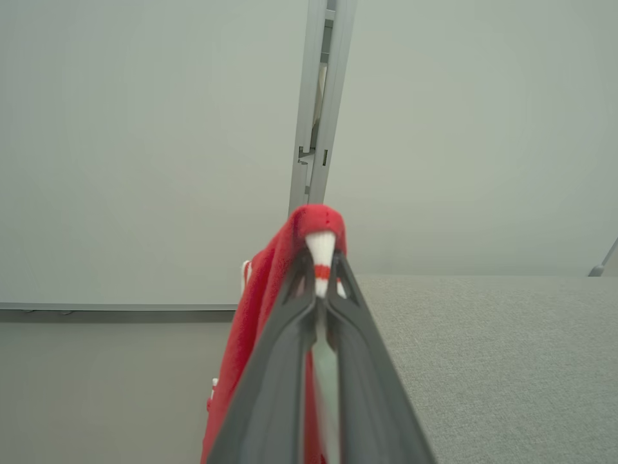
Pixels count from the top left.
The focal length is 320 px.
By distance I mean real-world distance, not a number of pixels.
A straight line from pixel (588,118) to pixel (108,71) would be 107.4 centimeters long.
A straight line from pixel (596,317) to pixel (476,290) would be 17.3 centimeters long.
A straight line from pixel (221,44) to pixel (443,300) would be 58.5 centimeters long.
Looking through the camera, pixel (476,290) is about 51.2 centimeters away.
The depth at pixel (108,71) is 56.1 centimeters.
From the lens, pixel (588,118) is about 75.9 centimeters away.
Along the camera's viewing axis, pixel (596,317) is 46.5 centimeters out.
